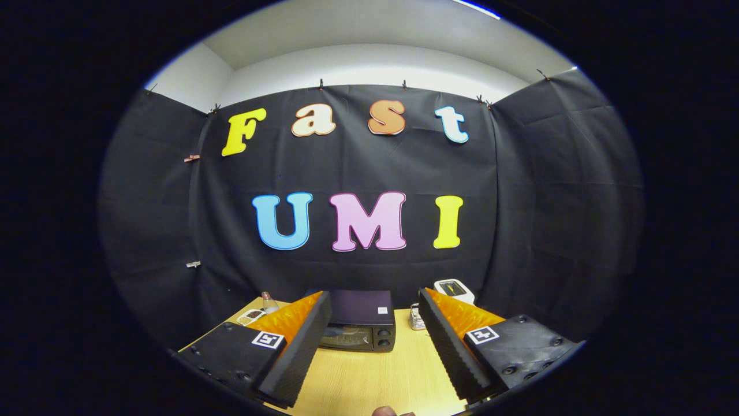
<question>How far would I have to move to get from the spot at pixel (x=248, y=158) to the spot at pixel (x=452, y=190) in a straight line? Give it in meters.</question>
<answer>1.124 metres</answer>
<question>How far would I have to move to get from the spot at pixel (x=238, y=273) to the spot at pixel (x=250, y=281) in a straight line? Give it in meters.</question>
<answer>0.102 metres</answer>
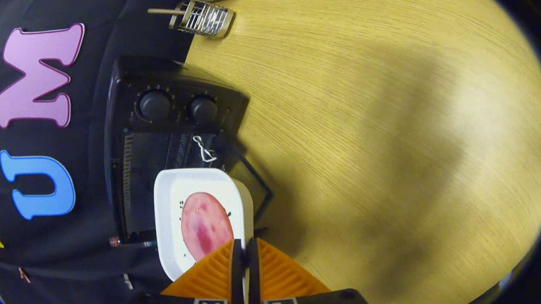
<question>How far would I have to move to get from the wooden table located at (x=381, y=107) to the spot at pixel (x=307, y=81) in a straight line? Give it in meters.</question>
<answer>0.106 metres</answer>
<question>How far would I have to move to get from the spot at pixel (x=250, y=23) to the spot at pixel (x=330, y=223) in a straight line? Give it in meters.</question>
<answer>0.399 metres</answer>
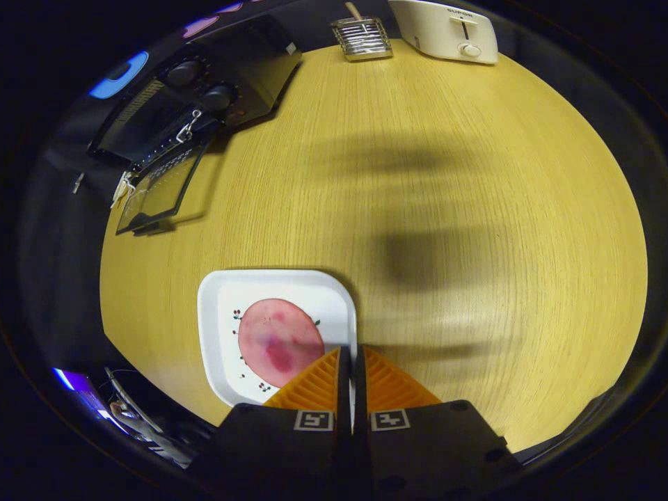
<question>How far would I have to move to get from the wooden table located at (x=460, y=209) to the white square plate located at (x=216, y=313) in a straight line? Give it in meters.</question>
<answer>0.241 metres</answer>
<question>How far would I have to move to get from the spot at pixel (x=330, y=251) to the spot at pixel (x=426, y=214) in a straight line? Give it in meters.</question>
<answer>0.081 metres</answer>
